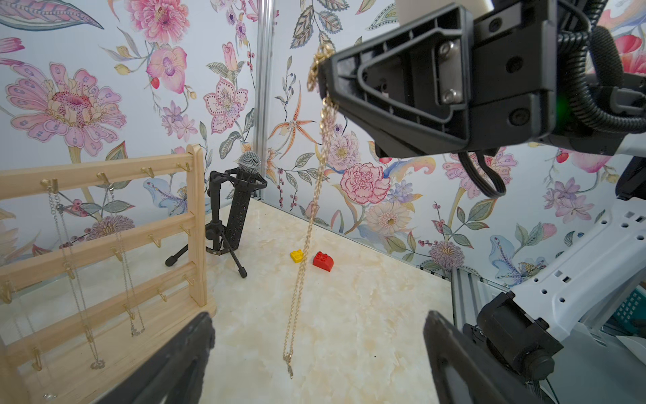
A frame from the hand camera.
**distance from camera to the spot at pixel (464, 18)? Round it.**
10 cm

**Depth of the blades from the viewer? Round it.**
no blades in this image

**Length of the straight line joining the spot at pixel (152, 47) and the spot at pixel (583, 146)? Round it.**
69 cm

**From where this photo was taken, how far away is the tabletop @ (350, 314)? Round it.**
46 cm

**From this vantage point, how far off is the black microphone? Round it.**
54 cm

